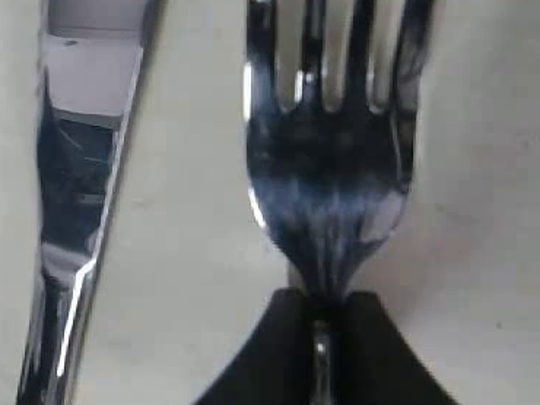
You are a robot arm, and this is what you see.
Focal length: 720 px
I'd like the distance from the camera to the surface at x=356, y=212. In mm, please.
108 mm, roughly.
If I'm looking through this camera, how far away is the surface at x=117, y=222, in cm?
Somewhere near 13.1 cm.
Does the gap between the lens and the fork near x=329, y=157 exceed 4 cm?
yep
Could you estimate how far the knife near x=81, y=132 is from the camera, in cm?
The depth is 12.3 cm.
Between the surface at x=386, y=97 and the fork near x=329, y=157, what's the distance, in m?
Close to 0.012 m.
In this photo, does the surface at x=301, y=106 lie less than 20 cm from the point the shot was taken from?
yep
